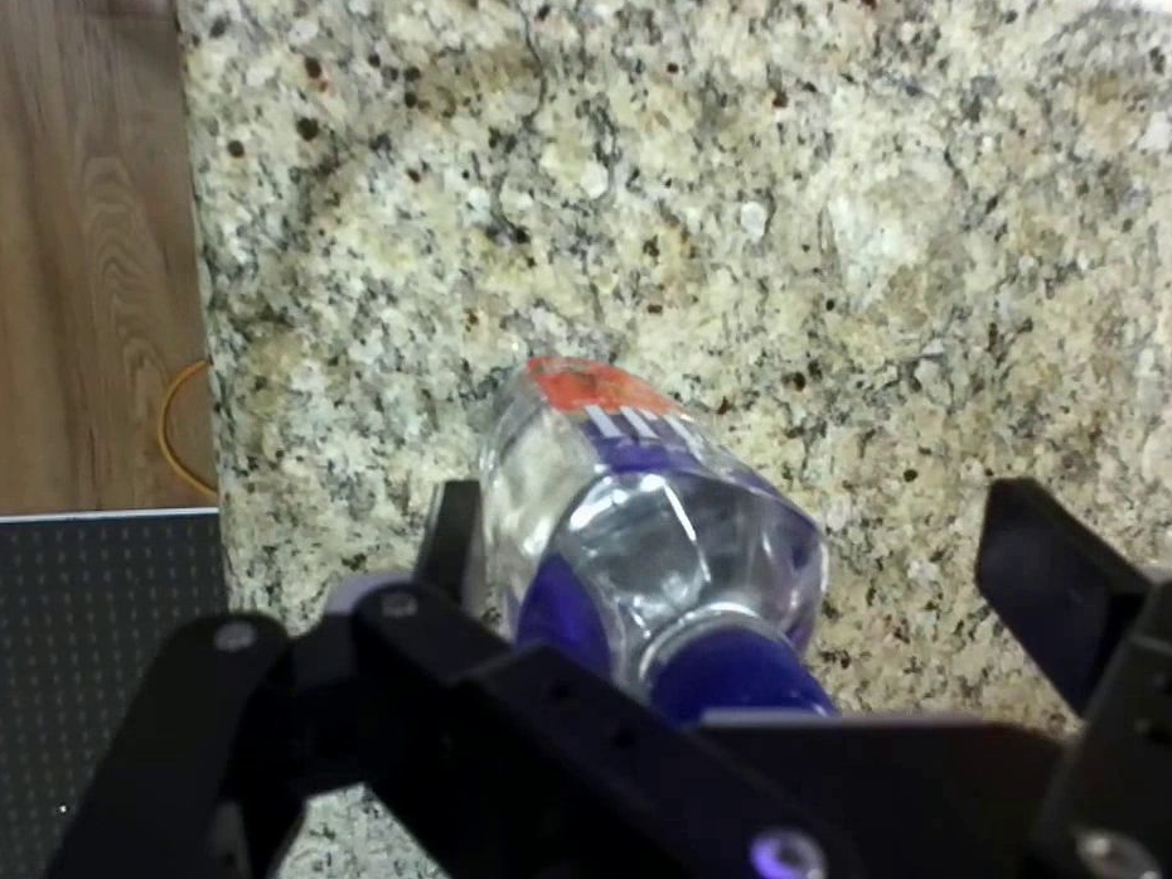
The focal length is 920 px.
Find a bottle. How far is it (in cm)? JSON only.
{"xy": [657, 559], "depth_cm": 17.7}
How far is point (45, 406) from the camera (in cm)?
109.1
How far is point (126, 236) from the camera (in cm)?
105.5
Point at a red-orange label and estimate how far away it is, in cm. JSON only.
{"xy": [579, 382], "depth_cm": 25.9}
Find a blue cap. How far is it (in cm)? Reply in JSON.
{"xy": [736, 669], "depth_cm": 15.3}
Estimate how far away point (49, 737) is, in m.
1.202
